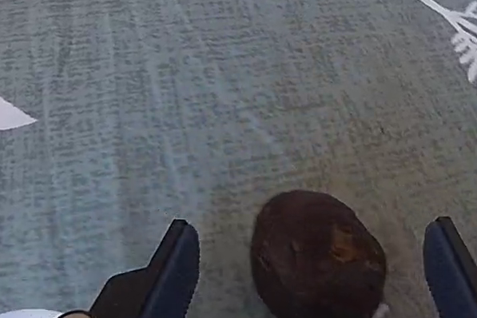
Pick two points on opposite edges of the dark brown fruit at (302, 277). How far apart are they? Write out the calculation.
True size ≈ 3.4 cm
Edge pixels: (269, 311), (360, 220)
Size in pixels = √((360 - 269)² + (311 - 220)²) = 129 px
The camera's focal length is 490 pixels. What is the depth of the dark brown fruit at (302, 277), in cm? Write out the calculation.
Depth = focal length · true size / size in pixels = 490 · 3.4 / 129 = 12.9 cm
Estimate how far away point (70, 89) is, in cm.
16.8
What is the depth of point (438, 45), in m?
0.22
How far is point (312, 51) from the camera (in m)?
0.20
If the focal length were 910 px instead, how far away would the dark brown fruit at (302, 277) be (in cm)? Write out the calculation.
Depth = focal length · true size / size in pixels = 910 · 3.4 / 129 = 24.0 cm
